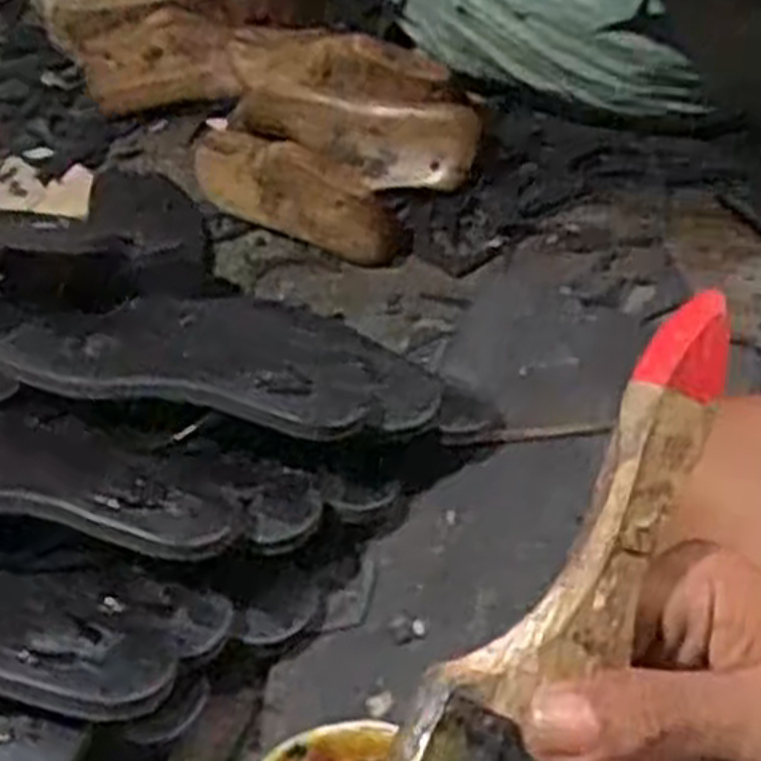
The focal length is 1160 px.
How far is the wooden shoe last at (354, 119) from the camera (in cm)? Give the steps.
Opposite edges: (229, 56), (480, 141)
Real size ≈ 23.8 cm
Size in pixels = √((480 − 229)² + (141 − 56)²) = 265 px
Depth = focal length × real size / size in pixels = 1160 × 23.8 / 265 = 104.2 cm
